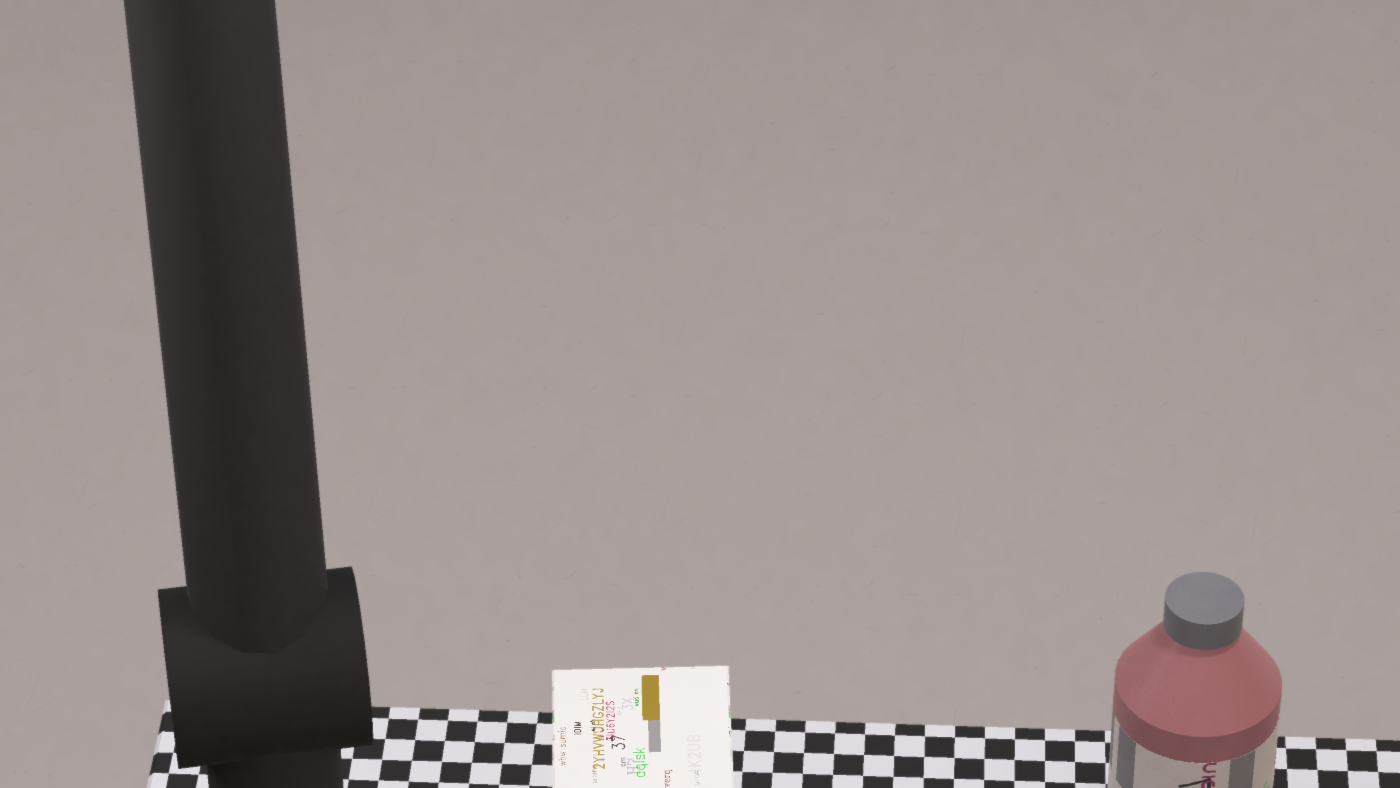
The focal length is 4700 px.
Operator: Estimate the true distance between the bottle seen at [1196, 696] and the spot at [1263, 694].
Robot: 0.03 m.
Operator: closest to cam between the spot at [1283, 668] and the bottle seen at [1196, 696]?
Robot: The bottle seen at [1196, 696].
Operator: dist the spot at [596, 711] to the spot at [1193, 630]?
Robot: 0.26 m.
Operator: Camera distance of the spot at [306, 293]?
Robot: 3.24 m.
Operator: Could you check if the spot at [835, 13] is closer to the camera than 2 m? (Y/N)
Robot: N.
Operator: How far does the camera sit from the spot at [1263, 694]?
Robot: 1.79 m.
Operator: Between the spot at [1283, 668] and the spot at [237, 322], what's the distance?
Robot: 1.45 m.
